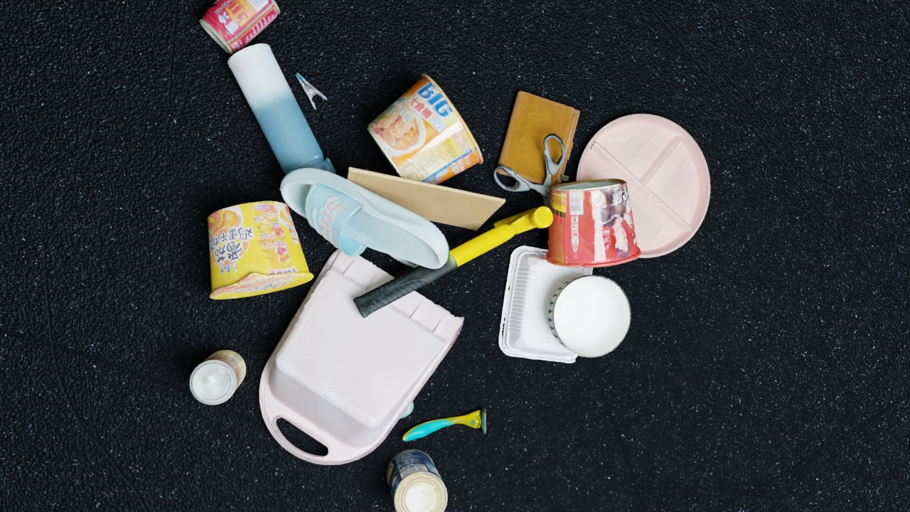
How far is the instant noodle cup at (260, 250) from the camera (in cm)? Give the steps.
Opposite edges: (210, 274), (313, 274)
True size parallel to the image plane ≈ 14.0 cm
Apparent size = 313 − 210 = 103 px
Focal length ≈ 650 px
Depth = focal length × true size / apparent size = 650 × 14.0 / 103 = 88.3 cm
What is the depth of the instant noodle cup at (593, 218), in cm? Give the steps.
Opposite edges: (546, 252), (641, 252)
True size parallel to the image plane ≈ 13.6 cm
Apparent size = 641 − 546 = 95 px
Depth = focal length × true size / apparent size = 650 × 13.6 / 95 = 93.1 cm
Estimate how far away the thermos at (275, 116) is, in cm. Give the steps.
Opposite edges: (243, 48), (307, 167)
True size parallel to the image plane ≈ 19.3 cm
Apparent size = √((307 − 243)² + (167 − 48)²) = 135 px
Depth = focal length × true size / apparent size = 650 × 19.3 / 135 = 92.9 cm
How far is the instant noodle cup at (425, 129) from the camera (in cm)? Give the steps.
Opposite edges: (421, 76), (482, 162)
True size parallel to the image plane ≈ 15.1 cm
Apparent size = √((482 − 421)² + (162 − 76)²) = 105 px
Depth = focal length × true size / apparent size = 650 × 15.1 / 105 = 93.5 cm
